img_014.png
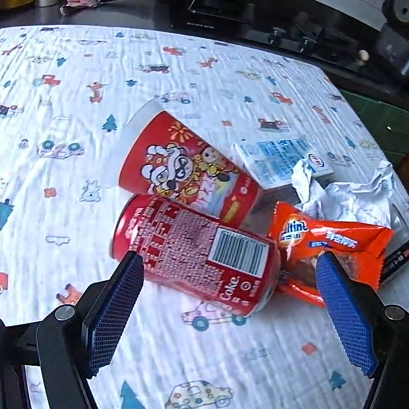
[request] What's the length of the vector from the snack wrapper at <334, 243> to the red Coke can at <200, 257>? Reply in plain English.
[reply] Around 10.6 cm, point to point.
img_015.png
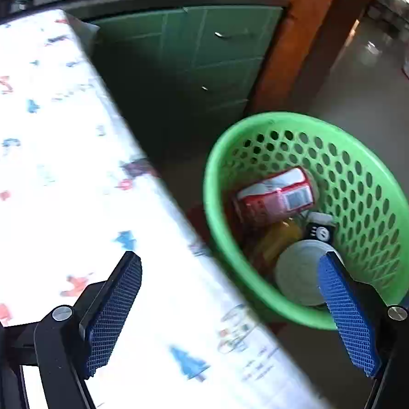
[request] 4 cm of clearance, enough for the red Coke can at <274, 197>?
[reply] No
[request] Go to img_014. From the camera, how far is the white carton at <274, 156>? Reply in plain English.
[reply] I'd estimate 29.2 cm.
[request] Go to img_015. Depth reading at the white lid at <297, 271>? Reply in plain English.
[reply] Around 37.5 cm.
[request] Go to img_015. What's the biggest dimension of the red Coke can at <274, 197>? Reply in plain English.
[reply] Around 10.8 cm long.
